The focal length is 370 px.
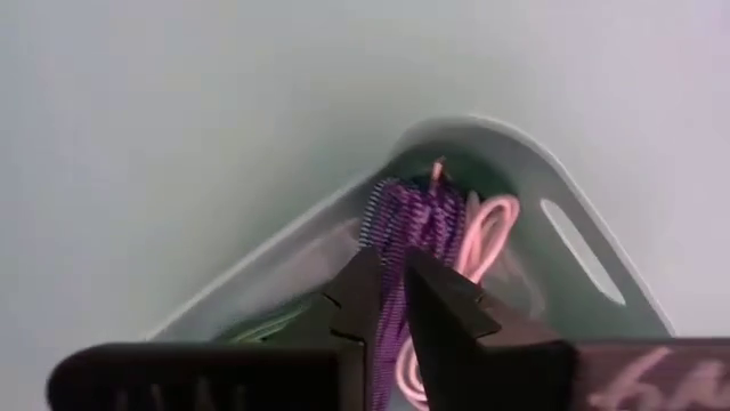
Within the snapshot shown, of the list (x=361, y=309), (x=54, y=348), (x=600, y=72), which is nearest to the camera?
(x=361, y=309)

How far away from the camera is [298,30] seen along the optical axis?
0.182 metres

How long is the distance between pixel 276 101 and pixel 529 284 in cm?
16.1

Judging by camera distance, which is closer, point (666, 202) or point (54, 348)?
point (666, 202)

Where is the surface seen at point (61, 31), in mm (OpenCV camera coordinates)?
(-156, -88, 189)

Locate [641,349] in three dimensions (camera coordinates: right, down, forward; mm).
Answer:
(26, 14, 35)

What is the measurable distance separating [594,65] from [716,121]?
0.066 meters

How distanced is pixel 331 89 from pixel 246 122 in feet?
0.153

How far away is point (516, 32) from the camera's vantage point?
0.177 m

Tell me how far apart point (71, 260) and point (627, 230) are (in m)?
0.302

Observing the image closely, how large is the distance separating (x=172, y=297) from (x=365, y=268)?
0.541 ft

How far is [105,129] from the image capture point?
195mm

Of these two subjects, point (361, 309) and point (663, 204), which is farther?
point (663, 204)

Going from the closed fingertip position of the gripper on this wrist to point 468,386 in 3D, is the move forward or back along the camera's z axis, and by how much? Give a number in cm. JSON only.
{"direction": "back", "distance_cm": 5.0}

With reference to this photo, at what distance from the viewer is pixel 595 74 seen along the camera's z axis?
17.8cm

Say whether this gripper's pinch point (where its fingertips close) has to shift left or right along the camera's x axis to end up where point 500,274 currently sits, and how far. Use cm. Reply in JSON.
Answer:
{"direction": "right", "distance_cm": 6.0}

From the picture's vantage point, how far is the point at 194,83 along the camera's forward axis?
189mm

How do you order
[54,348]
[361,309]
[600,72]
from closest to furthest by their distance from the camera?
[361,309], [600,72], [54,348]

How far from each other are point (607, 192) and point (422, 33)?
12.2 centimetres

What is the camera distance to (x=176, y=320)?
20.7 cm

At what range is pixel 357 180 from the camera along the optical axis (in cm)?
18.9

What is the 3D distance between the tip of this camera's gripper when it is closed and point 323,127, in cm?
10.2

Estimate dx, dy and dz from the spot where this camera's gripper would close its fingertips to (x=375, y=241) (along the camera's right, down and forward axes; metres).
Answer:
(-0.006, -0.004, 0.033)

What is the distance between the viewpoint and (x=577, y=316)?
0.622 feet

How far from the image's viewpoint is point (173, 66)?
188mm

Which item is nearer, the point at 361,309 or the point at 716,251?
the point at 361,309

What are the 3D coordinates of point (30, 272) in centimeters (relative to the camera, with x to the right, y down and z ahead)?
(-19.0, 4.0, 20.9)
